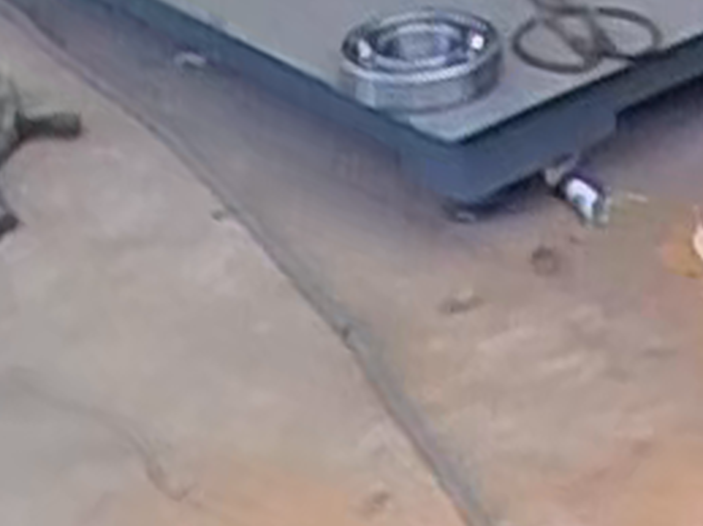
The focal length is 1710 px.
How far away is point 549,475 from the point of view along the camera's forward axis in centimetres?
94.1

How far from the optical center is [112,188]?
1.275 m

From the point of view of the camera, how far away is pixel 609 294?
1.094 metres

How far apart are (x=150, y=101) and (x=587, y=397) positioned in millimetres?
556

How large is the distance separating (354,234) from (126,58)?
0.369m

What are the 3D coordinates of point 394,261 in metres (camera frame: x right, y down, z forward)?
(0.030, -0.001, 1.167)

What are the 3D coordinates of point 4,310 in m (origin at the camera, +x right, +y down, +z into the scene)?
(-0.228, 0.032, 1.158)

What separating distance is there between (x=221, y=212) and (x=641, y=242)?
0.308 meters

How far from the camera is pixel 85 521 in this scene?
3.159 ft

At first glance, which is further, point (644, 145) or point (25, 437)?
point (644, 145)

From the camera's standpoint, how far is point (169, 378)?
106.9 cm

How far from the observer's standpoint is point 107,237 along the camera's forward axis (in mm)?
1215

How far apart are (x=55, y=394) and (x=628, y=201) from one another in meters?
0.408

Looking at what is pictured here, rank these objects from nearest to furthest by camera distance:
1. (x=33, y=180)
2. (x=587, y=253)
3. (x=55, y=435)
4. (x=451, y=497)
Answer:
(x=451, y=497), (x=55, y=435), (x=587, y=253), (x=33, y=180)

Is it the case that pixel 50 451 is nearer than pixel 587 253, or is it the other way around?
pixel 50 451

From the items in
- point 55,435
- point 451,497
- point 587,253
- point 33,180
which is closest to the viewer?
point 451,497

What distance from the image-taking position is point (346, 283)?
1.154 m

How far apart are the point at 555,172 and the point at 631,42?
0.103 meters

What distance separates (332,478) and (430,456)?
5.8 cm

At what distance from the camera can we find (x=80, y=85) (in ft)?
4.690

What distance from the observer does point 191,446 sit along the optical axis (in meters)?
1.014

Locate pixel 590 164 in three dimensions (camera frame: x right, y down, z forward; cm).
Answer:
(16.7, -7.0, 119.0)

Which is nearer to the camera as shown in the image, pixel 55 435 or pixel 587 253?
pixel 55 435
